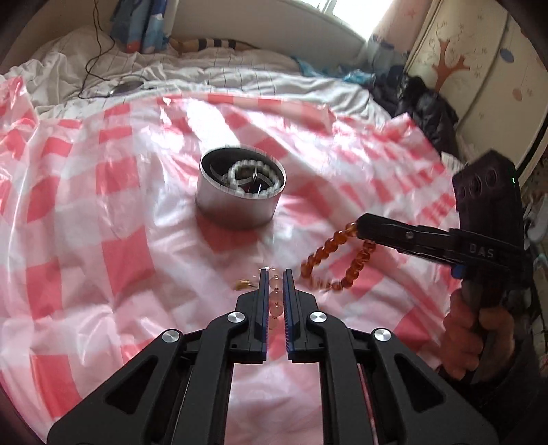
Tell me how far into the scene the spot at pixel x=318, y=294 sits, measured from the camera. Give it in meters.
0.203
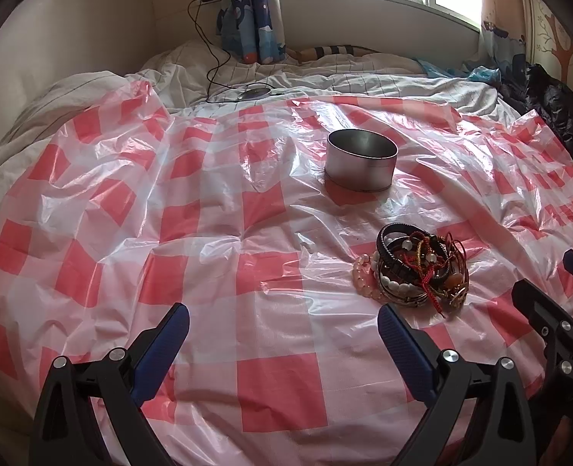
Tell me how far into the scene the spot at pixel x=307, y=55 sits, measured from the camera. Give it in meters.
0.809
